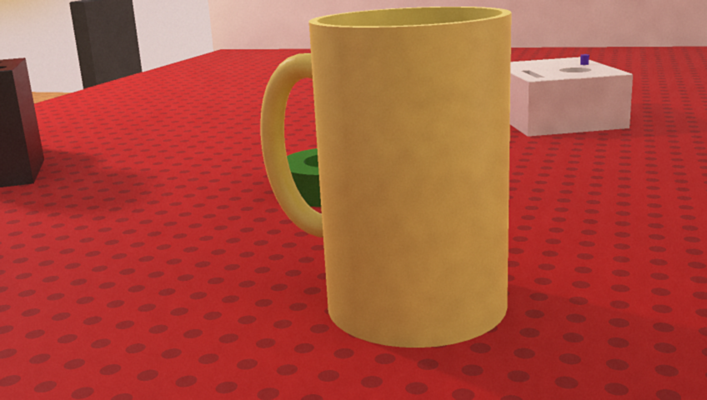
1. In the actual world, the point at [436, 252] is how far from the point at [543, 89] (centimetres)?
32.1
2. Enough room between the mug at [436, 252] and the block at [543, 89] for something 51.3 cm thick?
No.
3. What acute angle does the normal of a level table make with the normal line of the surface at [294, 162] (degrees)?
0
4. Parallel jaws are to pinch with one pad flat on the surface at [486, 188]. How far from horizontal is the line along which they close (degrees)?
0
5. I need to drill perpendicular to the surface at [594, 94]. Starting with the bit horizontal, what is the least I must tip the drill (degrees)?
0
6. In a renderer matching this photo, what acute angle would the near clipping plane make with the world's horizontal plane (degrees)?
72
